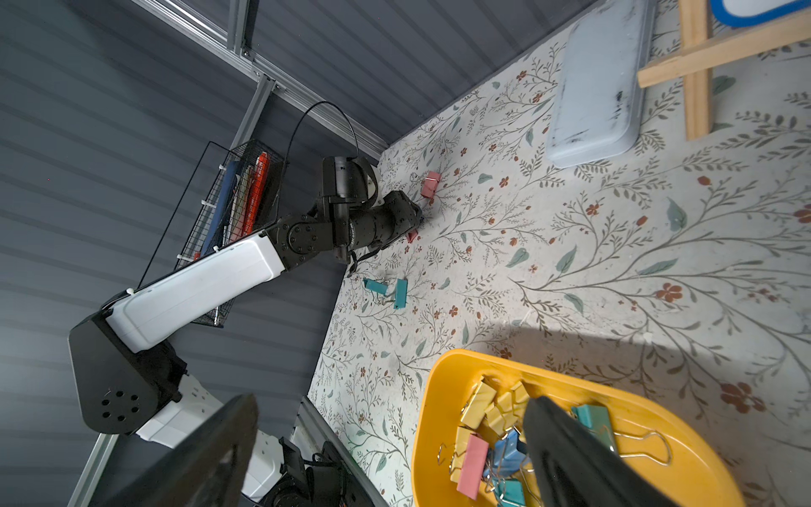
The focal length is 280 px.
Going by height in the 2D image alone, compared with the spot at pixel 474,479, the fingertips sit higher.
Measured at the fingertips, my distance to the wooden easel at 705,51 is 30.6 cm.
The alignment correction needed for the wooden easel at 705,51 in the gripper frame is 22.1 cm right and 11.4 cm up.
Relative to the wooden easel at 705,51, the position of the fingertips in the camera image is lower.
